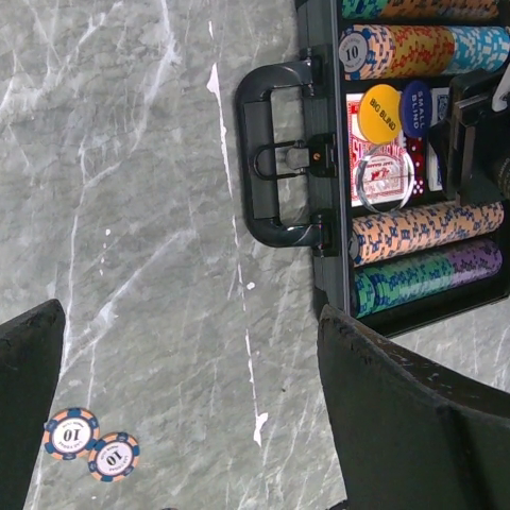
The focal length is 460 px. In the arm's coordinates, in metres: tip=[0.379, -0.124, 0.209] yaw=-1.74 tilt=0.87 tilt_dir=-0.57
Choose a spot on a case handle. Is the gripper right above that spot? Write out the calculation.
Case handle: pixel (284, 74)
Spot straight below the gripper: (85, 254)
Offset right in the image: about 0.136 m
Offset up in the image: about 0.132 m
Image right, in the arm's axes = (cos(yaw), sin(yaw)) = (cos(-1.74), sin(-1.74)) = (-0.168, -0.986)
Image up, in the arm's axes = (-sin(yaw), cos(yaw)) = (0.986, -0.168)
Move = offset right * image right + offset up * image up = 0.136 * (-0.168, -0.986) + 0.132 * (0.986, -0.168) = (0.107, -0.156) m
Goal = tip + move = (0.379, -0.124) + (0.107, -0.156) = (0.486, -0.280) m
Length of the move = sqrt(0.107^2 + (-0.156)^2) = 0.189 m
Lined up (within 0.02 m)? 0.189 >= 0.02, so no
